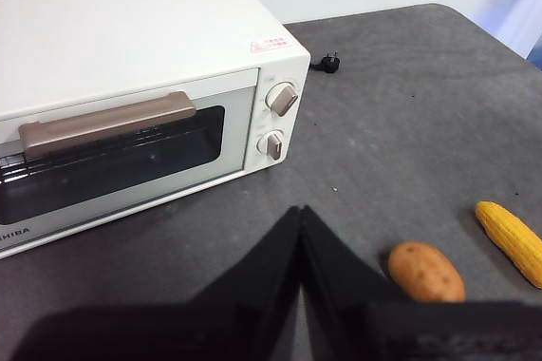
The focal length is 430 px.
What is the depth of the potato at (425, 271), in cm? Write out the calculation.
True size ≈ 7.4 cm
Edge pixels: (389, 271), (457, 271)
Size in pixels = 457 - 389 = 68 px
Depth = focal length · true size / size in pixels = 430 · 7.4 / 68 = 46.8 cm
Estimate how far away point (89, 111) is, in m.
0.359
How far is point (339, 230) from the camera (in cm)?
55.7
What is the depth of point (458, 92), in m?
0.839
